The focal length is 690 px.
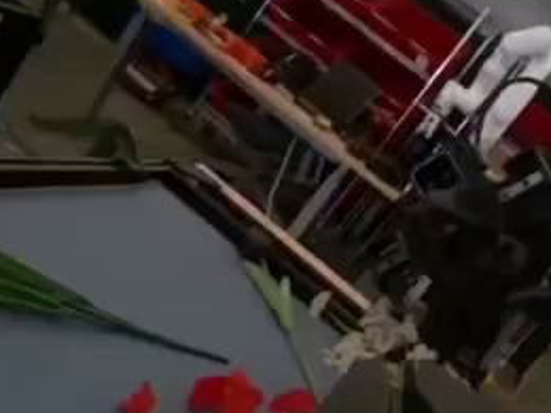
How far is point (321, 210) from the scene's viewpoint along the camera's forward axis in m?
3.250

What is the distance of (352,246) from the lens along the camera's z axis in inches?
147.18

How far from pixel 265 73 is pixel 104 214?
2.568 meters

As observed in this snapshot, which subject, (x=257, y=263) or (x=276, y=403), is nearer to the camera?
(x=276, y=403)

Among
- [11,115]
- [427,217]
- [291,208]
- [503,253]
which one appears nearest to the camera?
[427,217]

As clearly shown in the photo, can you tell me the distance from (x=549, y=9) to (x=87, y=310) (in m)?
4.366

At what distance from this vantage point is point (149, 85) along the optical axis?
15.391ft

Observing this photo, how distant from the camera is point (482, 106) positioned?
2.673 metres

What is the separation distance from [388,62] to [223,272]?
3507 mm

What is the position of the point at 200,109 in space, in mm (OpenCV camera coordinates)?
(-454, -593, 4382)

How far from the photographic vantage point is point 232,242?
2.630 ft

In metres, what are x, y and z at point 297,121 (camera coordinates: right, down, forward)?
(0.099, -0.347, 2.908)

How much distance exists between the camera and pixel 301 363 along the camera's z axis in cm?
63.4

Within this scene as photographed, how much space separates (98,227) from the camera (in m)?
0.619

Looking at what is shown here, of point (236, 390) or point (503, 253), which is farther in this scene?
point (503, 253)

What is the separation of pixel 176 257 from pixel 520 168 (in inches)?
12.90

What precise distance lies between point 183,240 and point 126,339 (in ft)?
0.783

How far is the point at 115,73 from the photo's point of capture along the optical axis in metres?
3.537

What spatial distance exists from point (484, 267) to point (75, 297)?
1.198 feet

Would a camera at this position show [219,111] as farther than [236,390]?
Yes

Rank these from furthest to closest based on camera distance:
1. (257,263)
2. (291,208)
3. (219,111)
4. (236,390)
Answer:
(219,111), (291,208), (257,263), (236,390)

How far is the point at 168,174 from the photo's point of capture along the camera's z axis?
0.825m

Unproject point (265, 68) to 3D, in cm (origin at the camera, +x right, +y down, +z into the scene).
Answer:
(-3.5, -60.8, 315.2)
